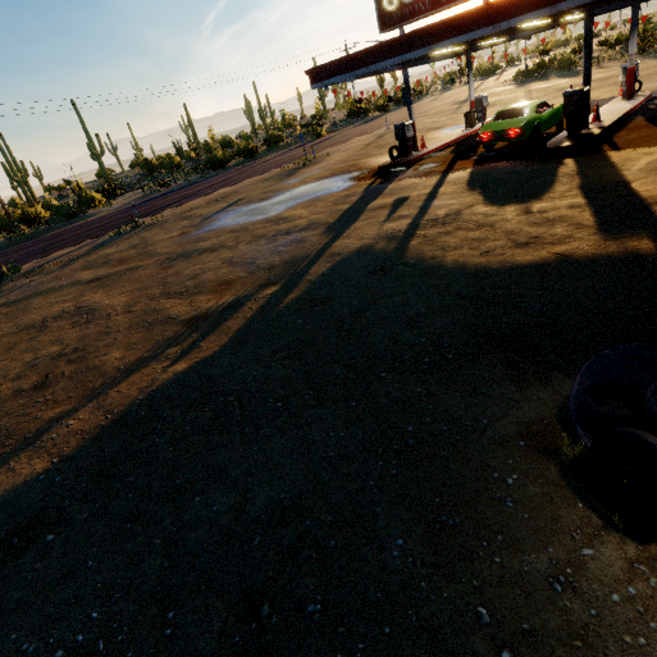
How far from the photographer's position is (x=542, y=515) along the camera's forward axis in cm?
350

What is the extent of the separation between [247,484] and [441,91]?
68457 mm

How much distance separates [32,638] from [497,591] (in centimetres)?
398

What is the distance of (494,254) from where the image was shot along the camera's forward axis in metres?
8.16

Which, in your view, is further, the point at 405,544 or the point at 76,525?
the point at 76,525

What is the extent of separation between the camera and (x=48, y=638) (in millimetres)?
3689

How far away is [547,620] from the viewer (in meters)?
2.91

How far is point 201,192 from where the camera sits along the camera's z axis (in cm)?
2525

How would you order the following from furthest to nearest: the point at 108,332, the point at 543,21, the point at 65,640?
the point at 543,21
the point at 108,332
the point at 65,640

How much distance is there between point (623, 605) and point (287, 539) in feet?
8.53

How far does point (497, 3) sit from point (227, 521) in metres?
15.1

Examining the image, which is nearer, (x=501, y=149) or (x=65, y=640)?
(x=65, y=640)

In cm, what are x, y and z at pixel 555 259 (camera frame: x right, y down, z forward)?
(400, -124, 723)

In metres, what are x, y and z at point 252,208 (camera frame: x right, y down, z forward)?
(-3.38, -5.41, 18.04)

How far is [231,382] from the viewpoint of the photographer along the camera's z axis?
21.3 feet

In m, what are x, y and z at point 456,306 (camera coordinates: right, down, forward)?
(2.11, -0.37, 6.76)

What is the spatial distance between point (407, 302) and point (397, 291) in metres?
0.57

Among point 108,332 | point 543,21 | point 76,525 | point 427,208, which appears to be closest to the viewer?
point 76,525

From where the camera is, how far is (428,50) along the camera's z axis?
13762mm

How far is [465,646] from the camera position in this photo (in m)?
2.93

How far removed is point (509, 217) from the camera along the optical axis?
9629mm

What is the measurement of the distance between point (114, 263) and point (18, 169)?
63.8m

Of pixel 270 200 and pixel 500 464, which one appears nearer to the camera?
pixel 500 464
